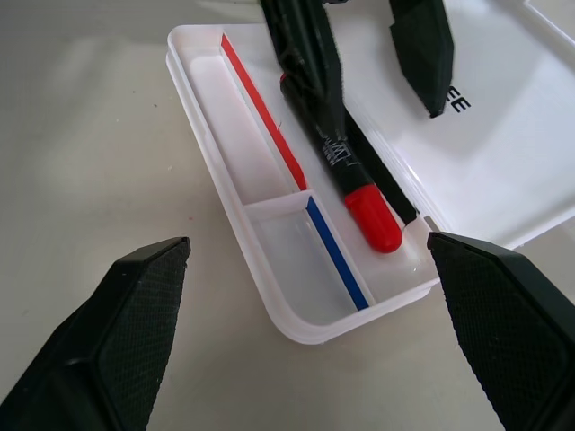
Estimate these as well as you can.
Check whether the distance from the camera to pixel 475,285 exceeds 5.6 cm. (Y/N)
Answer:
Y
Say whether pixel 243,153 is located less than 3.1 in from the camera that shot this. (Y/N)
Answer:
N
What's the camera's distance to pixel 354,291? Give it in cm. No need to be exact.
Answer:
15 cm
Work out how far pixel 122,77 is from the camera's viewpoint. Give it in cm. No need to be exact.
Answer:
20 cm
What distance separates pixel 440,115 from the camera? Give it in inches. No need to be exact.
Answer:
7 in
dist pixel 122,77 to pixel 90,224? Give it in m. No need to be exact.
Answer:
0.10 m
